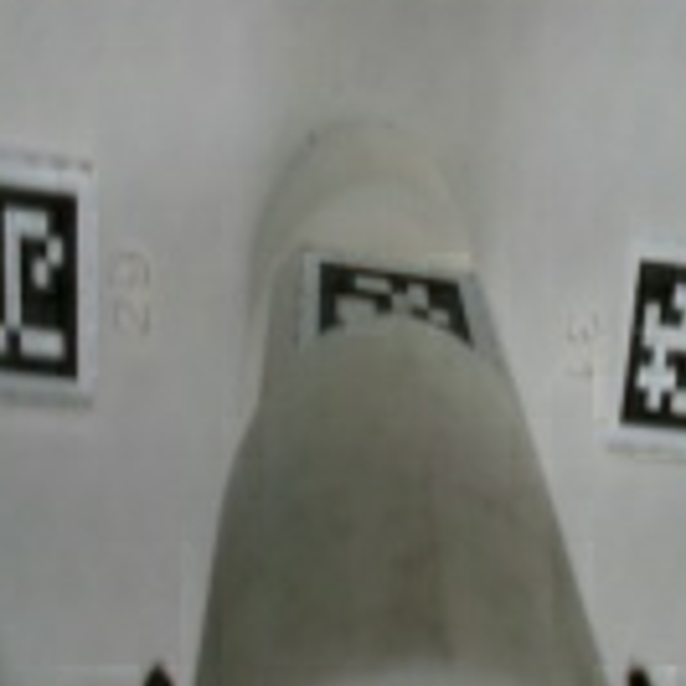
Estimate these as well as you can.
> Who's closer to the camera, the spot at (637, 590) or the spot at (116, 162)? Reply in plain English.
That would be the spot at (116, 162).
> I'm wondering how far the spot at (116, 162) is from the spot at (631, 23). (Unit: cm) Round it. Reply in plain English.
Around 9 cm, point to point.
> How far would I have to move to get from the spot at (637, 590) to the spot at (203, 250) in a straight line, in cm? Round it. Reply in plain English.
Close to 10 cm.
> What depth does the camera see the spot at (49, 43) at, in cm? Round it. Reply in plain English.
I'd say 14 cm.
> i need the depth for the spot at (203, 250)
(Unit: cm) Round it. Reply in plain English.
Somewhere near 15 cm.
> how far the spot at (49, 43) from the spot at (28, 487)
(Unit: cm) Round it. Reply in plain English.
Roughly 5 cm.
